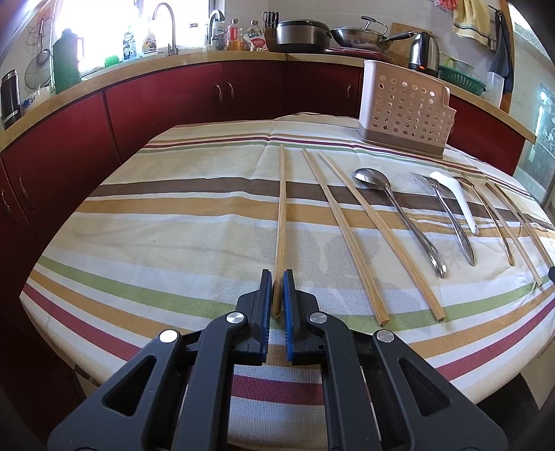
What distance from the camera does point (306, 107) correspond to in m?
0.87

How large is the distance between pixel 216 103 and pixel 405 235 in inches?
27.60

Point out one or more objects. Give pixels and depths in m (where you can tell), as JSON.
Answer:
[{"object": "wooden chopstick", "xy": [282, 215], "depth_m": 0.176}, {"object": "white spoon", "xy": [463, 201]}, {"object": "perforated beige utensil holder", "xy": [406, 107], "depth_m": 0.262}, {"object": "steel spoon", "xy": [398, 211], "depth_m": 0.180}, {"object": "striped tablecloth", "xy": [180, 222], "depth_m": 0.169}]

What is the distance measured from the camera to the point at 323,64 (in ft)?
2.28

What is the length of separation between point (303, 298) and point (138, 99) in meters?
0.61

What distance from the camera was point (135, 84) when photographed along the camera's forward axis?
371 mm

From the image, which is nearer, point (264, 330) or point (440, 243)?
point (264, 330)

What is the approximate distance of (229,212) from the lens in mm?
179

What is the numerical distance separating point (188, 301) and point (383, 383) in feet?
0.37

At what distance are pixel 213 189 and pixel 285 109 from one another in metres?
0.90

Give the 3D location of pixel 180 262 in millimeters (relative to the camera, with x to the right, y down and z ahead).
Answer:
(-68, 27, 138)

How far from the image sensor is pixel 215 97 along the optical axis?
1.990 feet

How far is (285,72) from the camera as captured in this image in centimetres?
80.9

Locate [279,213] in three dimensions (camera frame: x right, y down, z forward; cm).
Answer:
(0.1, -0.9, 17.8)

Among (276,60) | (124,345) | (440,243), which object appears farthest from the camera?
(276,60)

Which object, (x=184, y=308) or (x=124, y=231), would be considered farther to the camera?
(x=124, y=231)

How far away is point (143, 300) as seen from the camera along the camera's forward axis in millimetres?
113

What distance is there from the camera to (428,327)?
98 mm
